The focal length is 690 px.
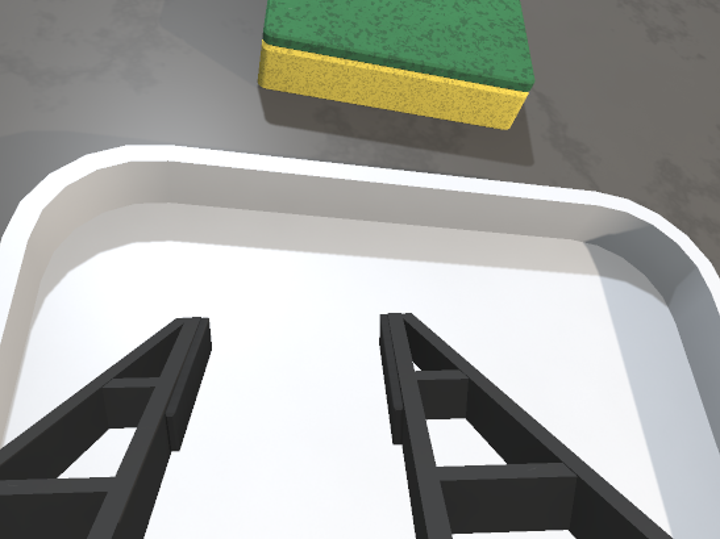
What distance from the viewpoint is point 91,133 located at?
0.853ft

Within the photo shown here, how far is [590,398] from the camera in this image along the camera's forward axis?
23.9 centimetres

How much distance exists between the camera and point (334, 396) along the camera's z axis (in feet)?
0.720

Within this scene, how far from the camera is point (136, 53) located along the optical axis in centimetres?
28.8

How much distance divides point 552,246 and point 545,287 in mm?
21

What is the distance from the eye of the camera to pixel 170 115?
273mm

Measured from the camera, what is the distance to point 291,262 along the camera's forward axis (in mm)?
244

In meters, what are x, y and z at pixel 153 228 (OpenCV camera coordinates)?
(-0.072, -0.014, 0.239)

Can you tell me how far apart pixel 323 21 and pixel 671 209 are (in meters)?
0.173

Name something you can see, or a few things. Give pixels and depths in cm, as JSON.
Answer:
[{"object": "sponge", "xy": [396, 36], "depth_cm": 28.3}, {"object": "tray", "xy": [309, 371], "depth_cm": 22.2}]

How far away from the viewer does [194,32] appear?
0.302 m

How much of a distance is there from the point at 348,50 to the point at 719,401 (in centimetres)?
18.9

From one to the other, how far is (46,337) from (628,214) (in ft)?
0.684

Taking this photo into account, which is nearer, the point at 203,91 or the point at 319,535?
the point at 319,535

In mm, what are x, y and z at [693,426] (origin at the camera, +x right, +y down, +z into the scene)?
(117, 55, 241)

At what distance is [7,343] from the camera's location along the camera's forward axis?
18.9 centimetres
